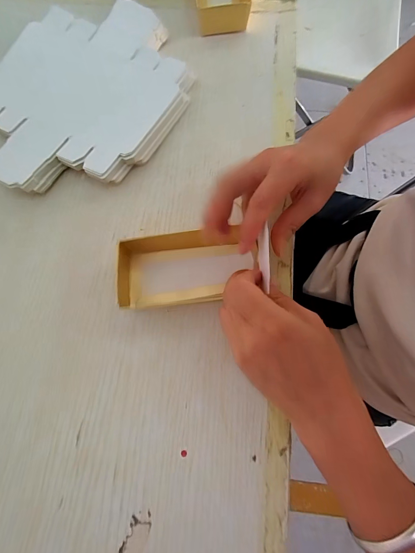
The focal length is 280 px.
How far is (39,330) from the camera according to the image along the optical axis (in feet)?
0.84

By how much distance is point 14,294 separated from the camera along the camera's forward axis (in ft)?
0.86

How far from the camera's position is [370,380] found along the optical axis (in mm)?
326

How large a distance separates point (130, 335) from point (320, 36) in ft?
3.05

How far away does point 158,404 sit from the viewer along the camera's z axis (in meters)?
0.23

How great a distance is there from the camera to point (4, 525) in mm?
228

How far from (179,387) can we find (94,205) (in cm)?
19.0

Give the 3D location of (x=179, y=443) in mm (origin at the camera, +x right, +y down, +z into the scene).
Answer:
(-22, 129, 228)

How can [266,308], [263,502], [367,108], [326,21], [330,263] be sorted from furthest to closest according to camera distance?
[326,21]
[330,263]
[367,108]
[263,502]
[266,308]

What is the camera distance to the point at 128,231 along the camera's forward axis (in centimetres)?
26.7

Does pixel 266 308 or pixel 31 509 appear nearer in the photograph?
pixel 266 308

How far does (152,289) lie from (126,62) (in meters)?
0.26

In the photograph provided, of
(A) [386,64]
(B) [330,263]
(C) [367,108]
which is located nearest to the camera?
(C) [367,108]

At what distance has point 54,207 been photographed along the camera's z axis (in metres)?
0.27

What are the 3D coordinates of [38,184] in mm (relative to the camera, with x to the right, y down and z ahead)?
(-165, -91, 264)

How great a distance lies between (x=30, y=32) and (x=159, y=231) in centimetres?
27.1

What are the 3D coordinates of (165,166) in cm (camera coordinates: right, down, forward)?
(-4.4, -11.6, 27.8)

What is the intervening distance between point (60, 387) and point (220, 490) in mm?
152

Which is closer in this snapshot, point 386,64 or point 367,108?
point 367,108

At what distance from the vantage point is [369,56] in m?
0.73

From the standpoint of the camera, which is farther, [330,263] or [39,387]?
[330,263]

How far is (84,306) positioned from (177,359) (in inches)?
3.84

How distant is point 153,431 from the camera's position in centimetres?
23.0
